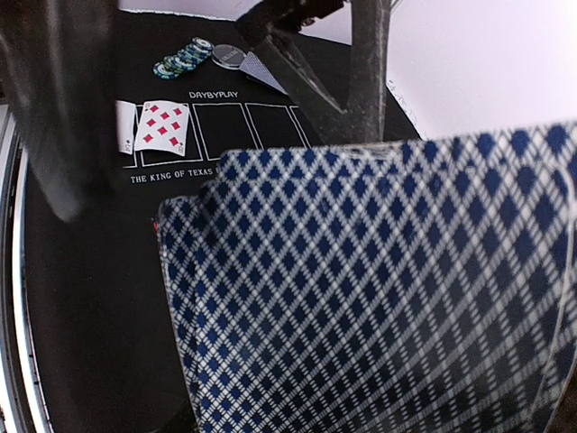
larger camera distance the spot at (498, 33) or the spot at (220, 394)	spot at (498, 33)
the spot at (36, 303) z-depth (cm)	18.2
the spot at (120, 64) depth (from camera) (cm)	34.8
straight-line distance the spot at (75, 349) to the spot at (120, 64) (cm)	36.1
closer to viewer the spot at (424, 109) vs the spot at (117, 412)	spot at (117, 412)
the spot at (75, 349) depth from viewpoint (cm)	18.6
distance between the spot at (424, 109) and the spot at (36, 303) (cm)	75.5
